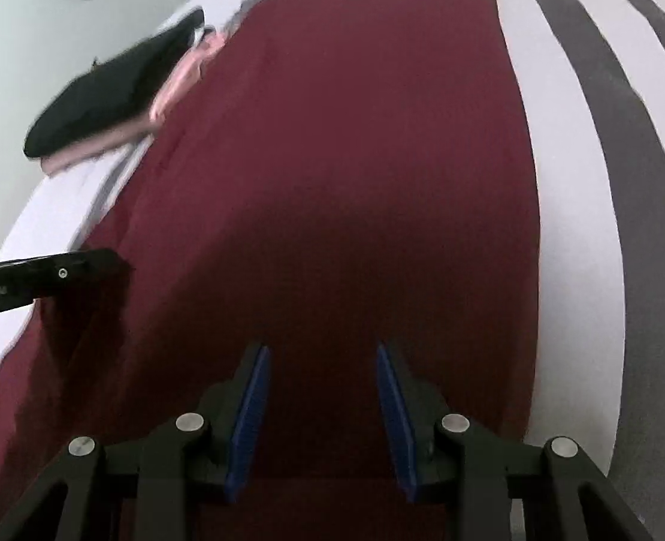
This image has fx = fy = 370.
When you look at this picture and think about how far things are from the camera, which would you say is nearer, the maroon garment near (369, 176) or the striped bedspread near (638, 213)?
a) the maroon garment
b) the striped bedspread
b
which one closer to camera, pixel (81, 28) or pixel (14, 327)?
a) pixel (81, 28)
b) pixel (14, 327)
b
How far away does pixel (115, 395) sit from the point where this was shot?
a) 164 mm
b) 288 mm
a
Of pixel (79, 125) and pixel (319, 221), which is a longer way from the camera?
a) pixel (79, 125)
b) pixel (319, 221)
a
